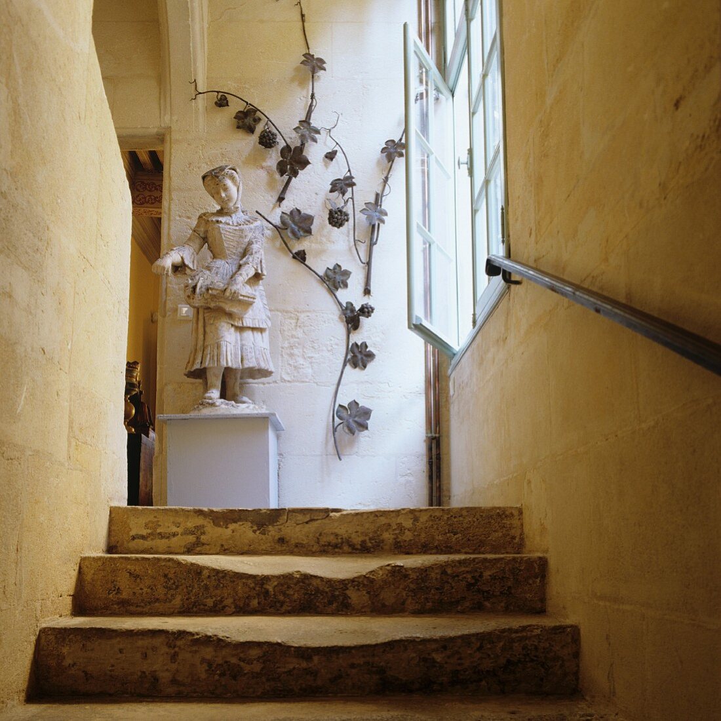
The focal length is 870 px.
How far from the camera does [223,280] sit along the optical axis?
4.61m

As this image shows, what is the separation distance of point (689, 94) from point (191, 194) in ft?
13.9

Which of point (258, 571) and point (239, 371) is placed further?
point (239, 371)

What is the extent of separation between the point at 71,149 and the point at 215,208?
10.3ft

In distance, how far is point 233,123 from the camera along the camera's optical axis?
17.5ft

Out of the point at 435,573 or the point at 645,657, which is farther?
the point at 435,573

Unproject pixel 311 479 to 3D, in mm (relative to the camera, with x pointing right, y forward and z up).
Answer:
(-281, 5004, -685)

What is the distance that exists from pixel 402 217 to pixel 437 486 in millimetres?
1634

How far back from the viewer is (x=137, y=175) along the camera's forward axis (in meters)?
7.75

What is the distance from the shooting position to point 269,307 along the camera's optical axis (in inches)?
203

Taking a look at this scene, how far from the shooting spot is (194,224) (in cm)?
521

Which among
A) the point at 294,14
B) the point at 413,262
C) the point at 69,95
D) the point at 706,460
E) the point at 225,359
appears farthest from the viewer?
the point at 294,14

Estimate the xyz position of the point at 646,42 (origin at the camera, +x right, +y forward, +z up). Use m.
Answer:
(0.51, 1.54, 0.56)

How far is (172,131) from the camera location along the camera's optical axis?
5.34 meters

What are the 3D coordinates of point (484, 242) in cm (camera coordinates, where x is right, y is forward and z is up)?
(51, 355, 48)

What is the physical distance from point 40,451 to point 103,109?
3.53 ft

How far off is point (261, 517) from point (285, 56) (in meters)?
3.75

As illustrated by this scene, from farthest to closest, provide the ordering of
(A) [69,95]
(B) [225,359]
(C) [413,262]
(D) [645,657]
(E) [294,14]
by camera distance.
1. (E) [294,14]
2. (B) [225,359]
3. (C) [413,262]
4. (A) [69,95]
5. (D) [645,657]

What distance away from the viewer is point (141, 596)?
7.15 ft

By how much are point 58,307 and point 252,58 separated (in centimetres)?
379

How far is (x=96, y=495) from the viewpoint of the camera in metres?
2.35

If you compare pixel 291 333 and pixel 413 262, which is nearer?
pixel 413 262

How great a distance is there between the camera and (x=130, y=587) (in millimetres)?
2184
